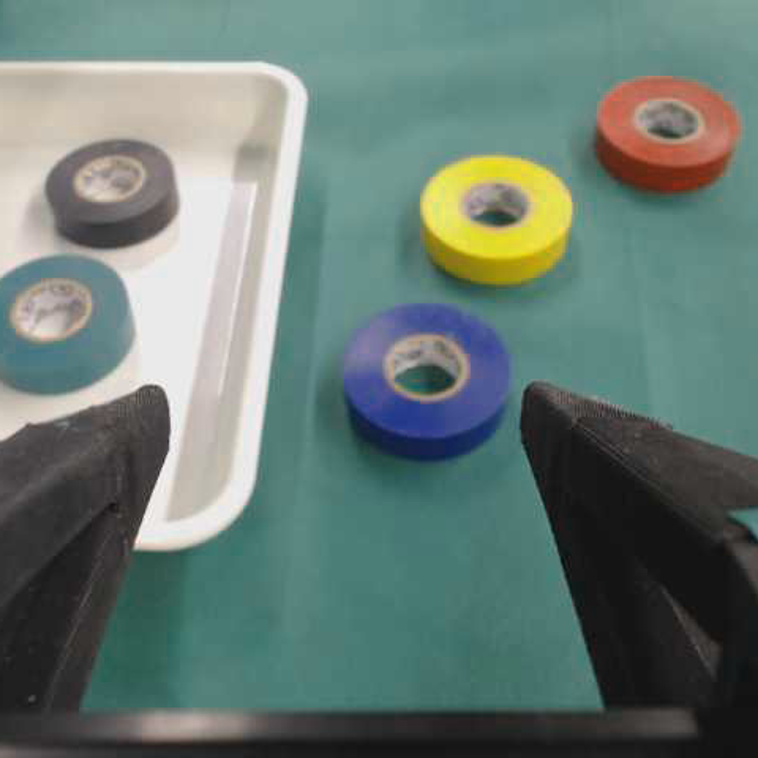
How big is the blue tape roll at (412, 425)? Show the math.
True size ≈ 7.2 cm
Endpoints: (345, 381), (510, 381)
Size in the image = 510 - 345 = 165 px
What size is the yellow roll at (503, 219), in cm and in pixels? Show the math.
True size ≈ 7.3 cm
Endpoints: (422, 219), (570, 219)
Size in the image = 570 - 422 = 148 px
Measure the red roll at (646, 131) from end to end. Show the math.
True size ≈ 7.3 cm
Endpoints: (597, 123), (737, 146)
Size in the image = √((737 - 597)² + (146 - 123)²) = 142 px
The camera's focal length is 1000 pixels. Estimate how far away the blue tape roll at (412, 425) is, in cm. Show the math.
Distance from the camera = focal length × true size / size in the image = 1000 × 7.2 / 165 = 43.6 cm
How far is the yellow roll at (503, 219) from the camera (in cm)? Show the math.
Distance from the camera = focal length × true size / size in the image = 1000 × 7.3 / 148 = 49.3 cm
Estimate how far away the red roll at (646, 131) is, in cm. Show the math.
Distance from the camera = focal length × true size / size in the image = 1000 × 7.3 / 142 = 51.4 cm
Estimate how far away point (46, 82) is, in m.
0.55
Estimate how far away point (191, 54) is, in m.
0.62
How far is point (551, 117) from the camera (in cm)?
57.1
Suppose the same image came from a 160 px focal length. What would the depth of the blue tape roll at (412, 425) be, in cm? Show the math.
Distance from the camera = focal length × true size / size in the image = 160 × 7.2 / 165 = 7.0 cm
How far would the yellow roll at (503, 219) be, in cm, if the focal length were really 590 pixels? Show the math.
Distance from the camera = focal length × true size / size in the image = 590 × 7.3 / 148 = 29.1 cm
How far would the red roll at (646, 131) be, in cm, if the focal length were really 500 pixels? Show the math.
Distance from the camera = focal length × true size / size in the image = 500 × 7.3 / 142 = 25.7 cm
